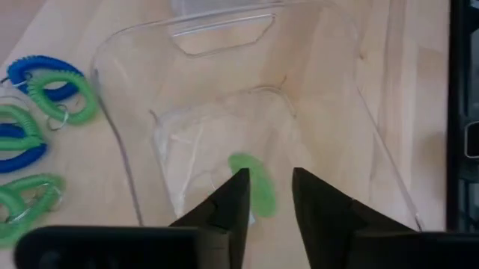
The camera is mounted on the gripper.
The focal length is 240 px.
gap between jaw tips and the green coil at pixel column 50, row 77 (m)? Around 0.215 meters
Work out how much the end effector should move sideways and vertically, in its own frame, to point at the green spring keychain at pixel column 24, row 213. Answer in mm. Left 182 millimeters, then down 66 millimeters
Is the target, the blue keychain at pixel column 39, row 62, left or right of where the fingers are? Left
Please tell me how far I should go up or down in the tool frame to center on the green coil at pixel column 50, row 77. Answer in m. Up 0.033 meters
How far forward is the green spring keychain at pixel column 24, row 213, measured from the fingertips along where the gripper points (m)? Around 0.060 meters
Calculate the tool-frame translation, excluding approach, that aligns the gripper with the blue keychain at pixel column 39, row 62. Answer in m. Left 0.198 meters, then up 0.045 meters
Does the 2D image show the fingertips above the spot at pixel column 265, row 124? No
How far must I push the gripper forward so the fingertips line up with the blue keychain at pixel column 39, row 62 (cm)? Around 13.5 centimeters
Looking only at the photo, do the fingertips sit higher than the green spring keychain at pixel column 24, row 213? Yes
